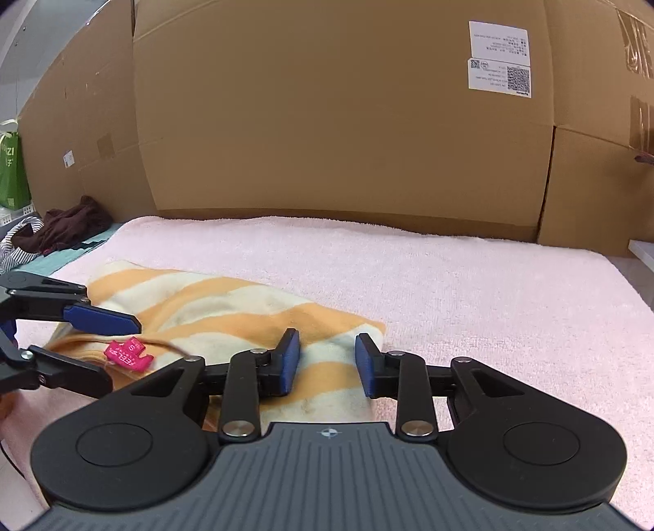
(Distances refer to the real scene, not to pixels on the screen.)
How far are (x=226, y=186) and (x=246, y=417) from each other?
0.475 metres

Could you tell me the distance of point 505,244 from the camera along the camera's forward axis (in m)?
0.360

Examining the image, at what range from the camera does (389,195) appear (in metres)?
0.406

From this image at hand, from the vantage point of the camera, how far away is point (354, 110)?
35.1 cm

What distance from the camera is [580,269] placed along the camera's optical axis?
28.6 centimetres

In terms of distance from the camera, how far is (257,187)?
0.462 m

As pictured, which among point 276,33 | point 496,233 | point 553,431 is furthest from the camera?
point 496,233

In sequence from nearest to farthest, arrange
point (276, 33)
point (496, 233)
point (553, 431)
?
1. point (553, 431)
2. point (276, 33)
3. point (496, 233)

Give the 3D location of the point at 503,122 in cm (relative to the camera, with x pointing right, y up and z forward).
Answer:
(21.7, 18.2, 29.6)

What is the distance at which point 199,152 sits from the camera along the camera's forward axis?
45.8 cm

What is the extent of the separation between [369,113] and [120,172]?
56.2 centimetres

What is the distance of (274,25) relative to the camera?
0.308 meters

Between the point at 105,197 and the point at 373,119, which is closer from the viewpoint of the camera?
the point at 373,119

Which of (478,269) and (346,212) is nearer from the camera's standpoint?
(478,269)

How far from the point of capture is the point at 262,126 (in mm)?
401

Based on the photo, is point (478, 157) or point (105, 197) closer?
point (478, 157)

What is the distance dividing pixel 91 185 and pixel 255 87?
22.74 inches

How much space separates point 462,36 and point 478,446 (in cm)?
39.5

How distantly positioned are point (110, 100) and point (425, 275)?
68.5cm

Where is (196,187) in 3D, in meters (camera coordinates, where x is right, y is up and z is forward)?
(-0.231, 0.150, 0.500)

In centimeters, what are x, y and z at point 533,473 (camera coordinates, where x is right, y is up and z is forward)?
(4.0, -3.9, 3.9)

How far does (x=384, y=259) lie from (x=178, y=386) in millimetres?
314

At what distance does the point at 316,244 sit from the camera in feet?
1.347
